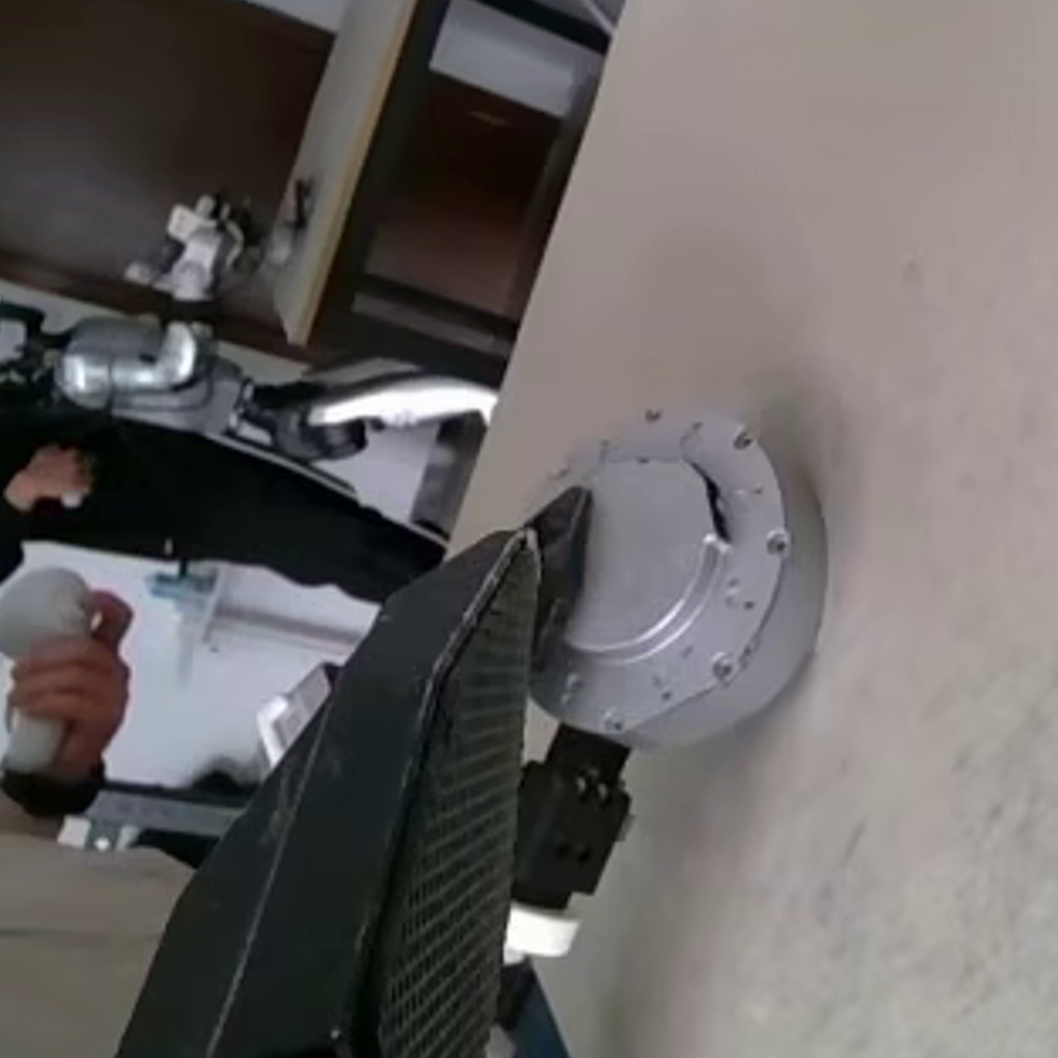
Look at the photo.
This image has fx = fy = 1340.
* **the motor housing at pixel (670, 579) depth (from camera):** 352 mm.
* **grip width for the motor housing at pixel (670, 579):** 68 mm.
